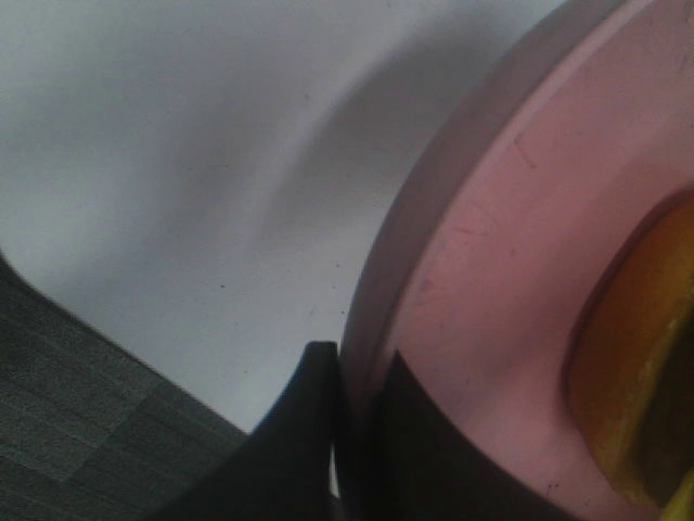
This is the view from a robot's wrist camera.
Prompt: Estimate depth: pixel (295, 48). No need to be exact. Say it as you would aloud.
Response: Nineteen centimetres.

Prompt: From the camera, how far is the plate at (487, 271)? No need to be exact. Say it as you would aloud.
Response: Thirteen centimetres.

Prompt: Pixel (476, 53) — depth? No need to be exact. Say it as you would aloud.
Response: Twenty-two centimetres.

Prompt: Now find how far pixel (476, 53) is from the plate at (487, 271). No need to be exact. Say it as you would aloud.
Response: Thirteen centimetres.

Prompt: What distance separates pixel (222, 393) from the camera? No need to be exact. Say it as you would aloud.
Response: Twenty-two centimetres.

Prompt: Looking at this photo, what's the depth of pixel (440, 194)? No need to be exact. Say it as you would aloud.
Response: Nine centimetres.

